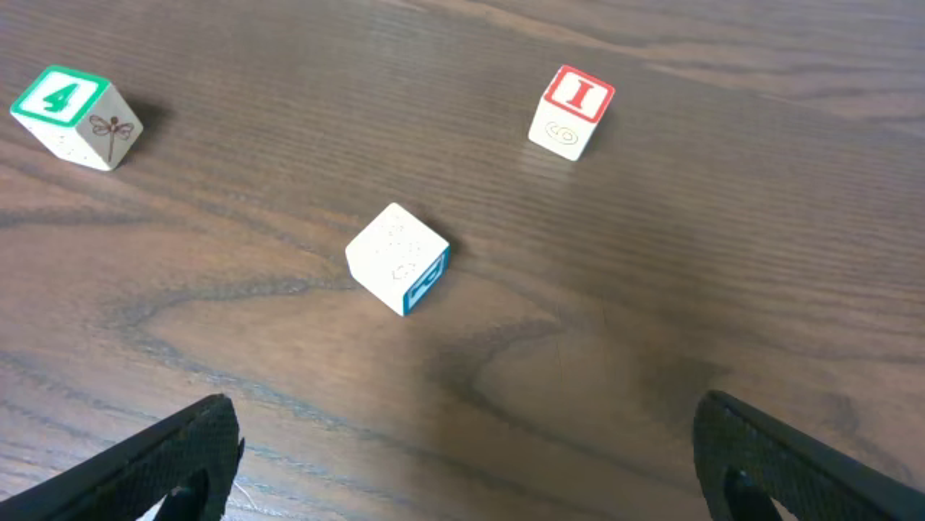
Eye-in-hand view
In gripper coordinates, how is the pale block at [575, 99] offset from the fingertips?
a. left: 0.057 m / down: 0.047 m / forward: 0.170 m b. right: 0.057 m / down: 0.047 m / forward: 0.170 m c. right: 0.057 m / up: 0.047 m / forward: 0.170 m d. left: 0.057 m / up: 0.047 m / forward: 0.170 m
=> c
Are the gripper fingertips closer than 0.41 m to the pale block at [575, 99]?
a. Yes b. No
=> a
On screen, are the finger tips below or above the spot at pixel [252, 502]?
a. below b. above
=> b
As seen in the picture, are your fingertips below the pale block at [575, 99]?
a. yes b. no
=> a
